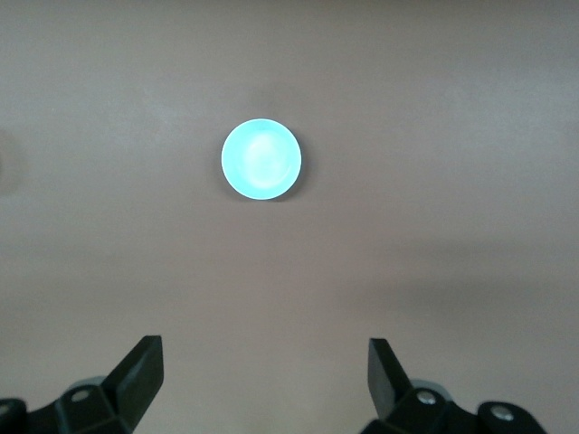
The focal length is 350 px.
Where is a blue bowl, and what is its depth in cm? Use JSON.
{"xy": [261, 160], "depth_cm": 55.9}
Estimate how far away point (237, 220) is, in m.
0.583
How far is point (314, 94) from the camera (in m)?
0.545
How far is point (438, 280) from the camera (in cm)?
58.8
